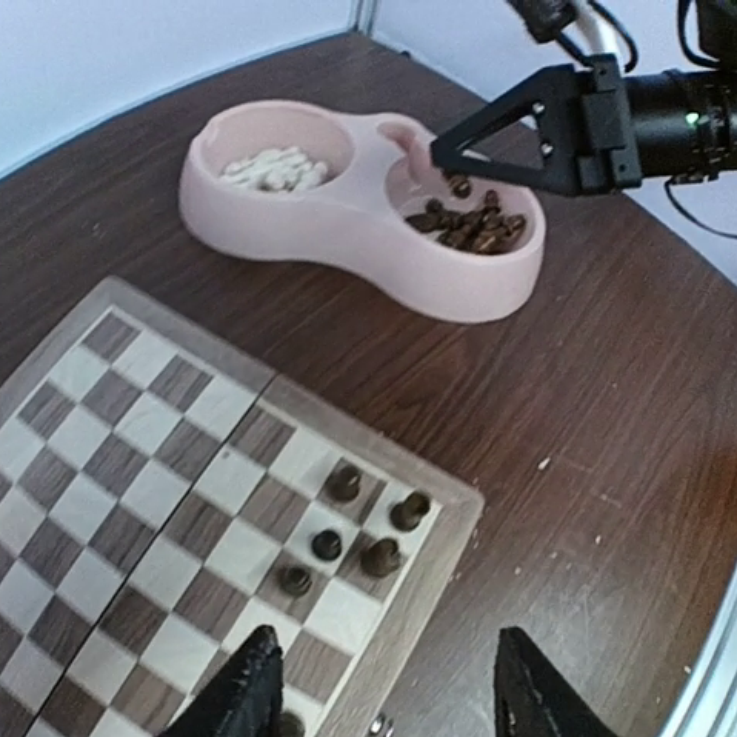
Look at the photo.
State the lateral offset of the board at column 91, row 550 with respect to the gripper tips. -> left 156 mm
In this image, how far are the gripper's fingertips from the pink bowl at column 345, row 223? -> 313 mm
Report the distance the board lies ahead of the fingertips along the gripper's heading. -> 111 mm
